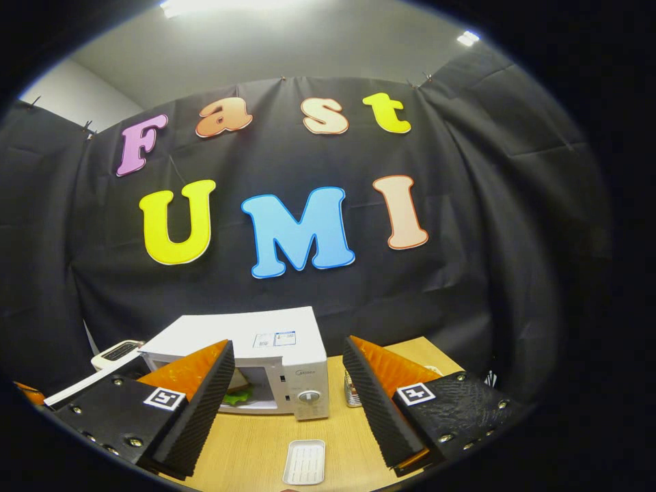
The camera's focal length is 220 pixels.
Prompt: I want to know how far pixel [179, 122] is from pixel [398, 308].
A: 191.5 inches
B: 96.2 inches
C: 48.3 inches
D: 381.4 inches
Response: C: 48.3 inches

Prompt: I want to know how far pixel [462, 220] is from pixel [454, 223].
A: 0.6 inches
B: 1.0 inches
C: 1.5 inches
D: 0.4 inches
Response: C: 1.5 inches

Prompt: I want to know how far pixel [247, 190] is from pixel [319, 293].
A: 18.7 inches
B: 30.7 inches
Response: A: 18.7 inches

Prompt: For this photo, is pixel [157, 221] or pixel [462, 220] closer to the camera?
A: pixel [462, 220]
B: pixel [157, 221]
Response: B: pixel [157, 221]

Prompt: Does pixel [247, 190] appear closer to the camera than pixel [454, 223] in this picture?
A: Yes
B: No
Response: A: Yes

